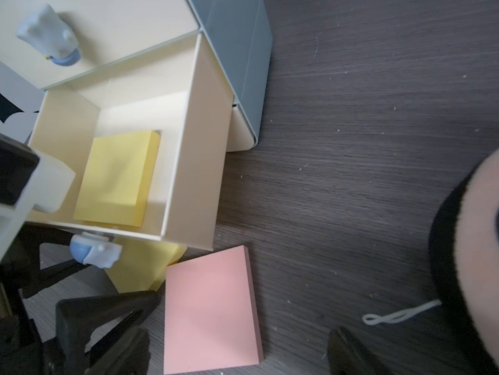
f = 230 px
The stowed pink sticky note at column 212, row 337 lies roughly 3.3 in from the fingertips.
Along its own axes, the gripper should go toward the drawer at column 164, row 91 by 2.8 in left and 3.2 in up.
Counting only the direction the gripper points, the drawer at column 164, row 91 is ahead of the jaw tips by 6.4 in.
